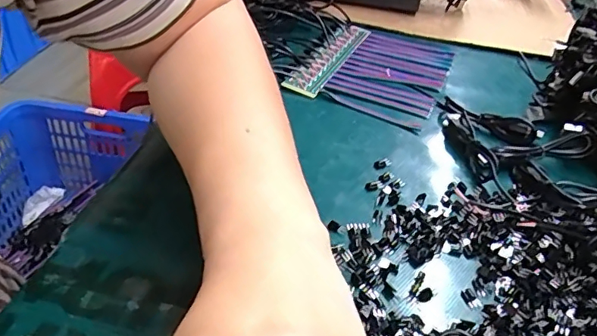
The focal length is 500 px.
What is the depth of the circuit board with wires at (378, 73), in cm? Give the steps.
Edge pixels: (289, 66), (431, 113)
Real size ≈ 14.1 cm
Size in pixels = sqrt((431 - 289)^2 + (113 - 66)^2) = 150 px
Depth = focal length * real size / size in pixels = 500 * 14.1 / 150 = 47.0 cm
